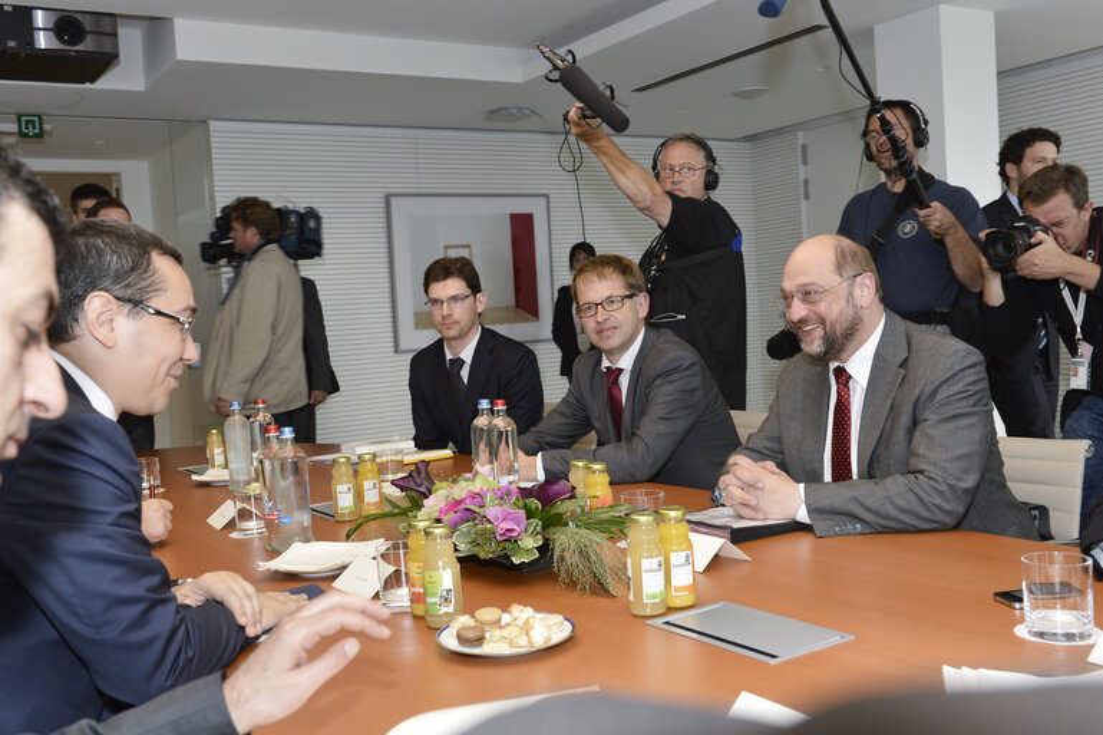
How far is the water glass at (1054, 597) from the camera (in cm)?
139.9
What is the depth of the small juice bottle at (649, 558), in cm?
157.6
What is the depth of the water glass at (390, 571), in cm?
175.2
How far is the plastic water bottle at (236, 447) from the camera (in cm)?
309.0
